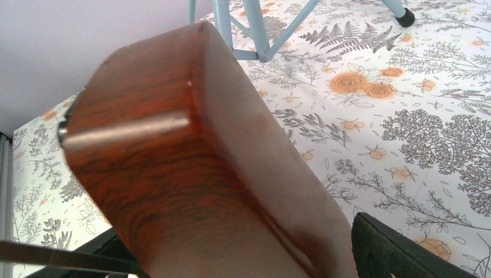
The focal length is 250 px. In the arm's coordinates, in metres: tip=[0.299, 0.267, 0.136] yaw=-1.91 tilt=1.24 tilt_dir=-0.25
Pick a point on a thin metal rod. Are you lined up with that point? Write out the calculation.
Thin metal rod: at (15, 253)
Going straight down, the gripper lands at: (251, 229)
Offset right in the picture: about -0.033 m
Offset up in the picture: about -0.026 m
Picture right, in the arm's axes = (cos(yaw), sin(yaw)) = (cos(-1.91), sin(-1.91)) = (-0.333, -0.943)
Picture up, in the arm's axes = (-sin(yaw), cos(yaw)) = (0.943, -0.333)
Move = offset right * picture right + offset up * picture up = -0.033 * (-0.333, -0.943) + (-0.026) * (0.943, -0.333) = (-0.014, 0.040) m
Target = tip + move = (0.299, 0.267) + (-0.014, 0.040) = (0.285, 0.307) m
Length of the move = sqrt((-0.014)^2 + 0.040^2) = 0.042 m
Lined up (within 0.02 m)? 0.042 >= 0.02, so no
